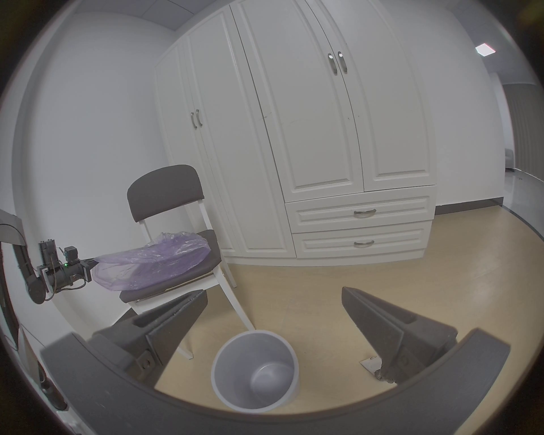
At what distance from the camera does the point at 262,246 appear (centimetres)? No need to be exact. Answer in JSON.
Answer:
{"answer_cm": 95}
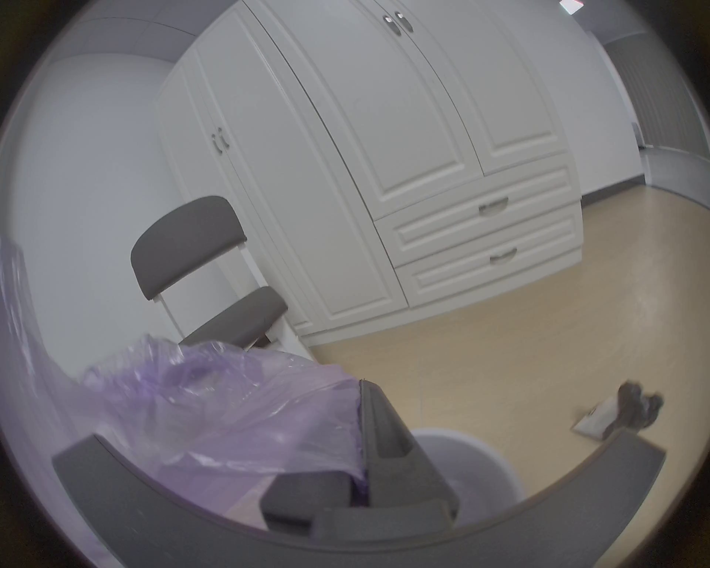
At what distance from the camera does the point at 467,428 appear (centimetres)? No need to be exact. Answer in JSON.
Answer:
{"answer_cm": 34}
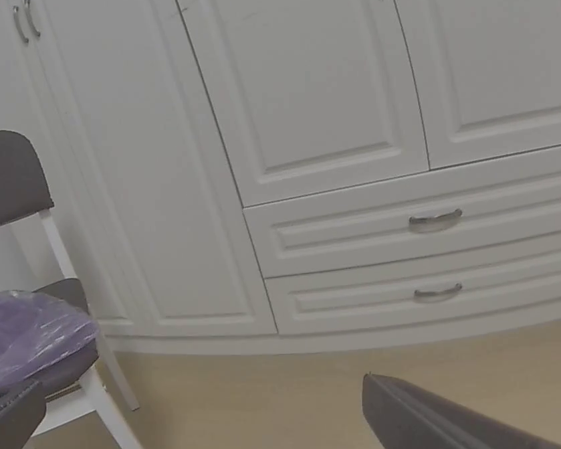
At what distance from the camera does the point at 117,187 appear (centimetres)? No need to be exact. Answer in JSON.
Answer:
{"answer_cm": 80}
